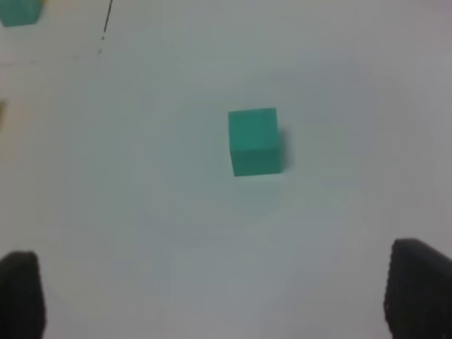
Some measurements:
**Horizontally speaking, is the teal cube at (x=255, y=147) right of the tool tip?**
yes

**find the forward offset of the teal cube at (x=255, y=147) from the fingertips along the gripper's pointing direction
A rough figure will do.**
26 cm

